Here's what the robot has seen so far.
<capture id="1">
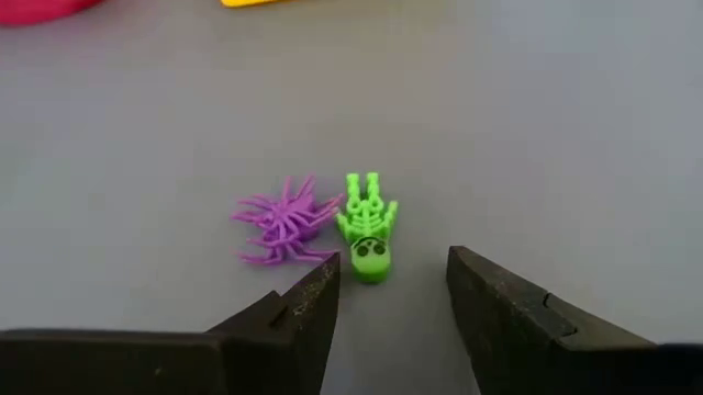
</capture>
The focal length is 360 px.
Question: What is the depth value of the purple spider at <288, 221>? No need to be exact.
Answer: It's 11 centimetres away.

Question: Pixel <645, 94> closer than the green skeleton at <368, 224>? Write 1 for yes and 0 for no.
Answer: 0

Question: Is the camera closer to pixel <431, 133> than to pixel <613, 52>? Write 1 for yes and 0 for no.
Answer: 1

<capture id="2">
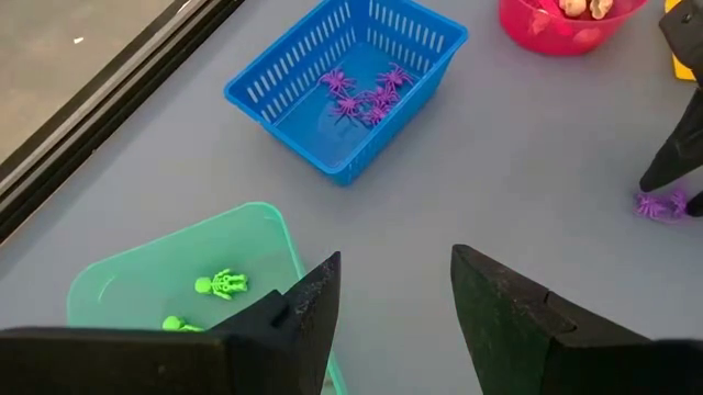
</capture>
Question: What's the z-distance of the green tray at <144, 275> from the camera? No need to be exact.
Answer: Around 23 centimetres.

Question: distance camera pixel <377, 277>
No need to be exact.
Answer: The depth is 25 centimetres.

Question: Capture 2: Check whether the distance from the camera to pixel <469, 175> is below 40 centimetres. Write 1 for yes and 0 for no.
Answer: 1

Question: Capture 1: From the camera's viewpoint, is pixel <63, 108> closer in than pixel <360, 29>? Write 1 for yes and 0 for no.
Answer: 1

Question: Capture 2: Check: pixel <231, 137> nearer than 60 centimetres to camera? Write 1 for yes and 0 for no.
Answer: 1

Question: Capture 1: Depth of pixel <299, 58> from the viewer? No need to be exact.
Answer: 16 centimetres.

